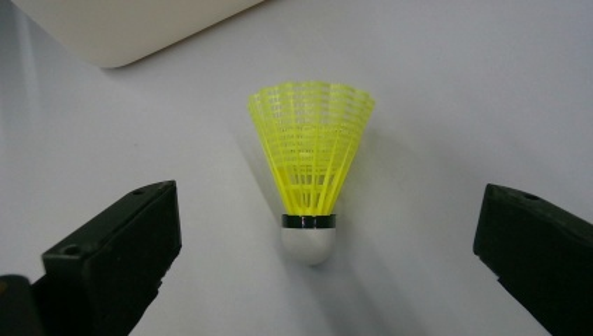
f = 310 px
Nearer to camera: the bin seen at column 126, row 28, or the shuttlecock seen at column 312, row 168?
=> the shuttlecock
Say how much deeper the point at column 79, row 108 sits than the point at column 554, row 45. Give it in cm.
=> approximately 3.0 cm
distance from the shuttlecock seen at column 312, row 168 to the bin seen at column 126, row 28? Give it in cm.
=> approximately 16.2 cm
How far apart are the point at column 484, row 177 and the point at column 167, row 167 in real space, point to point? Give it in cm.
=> approximately 18.5 cm
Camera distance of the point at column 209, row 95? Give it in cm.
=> approximately 21.0 cm
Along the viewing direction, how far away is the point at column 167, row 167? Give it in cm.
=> approximately 19.1 cm
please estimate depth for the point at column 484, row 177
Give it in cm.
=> approximately 16.3 cm
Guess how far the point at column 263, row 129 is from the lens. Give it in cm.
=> approximately 14.2 cm
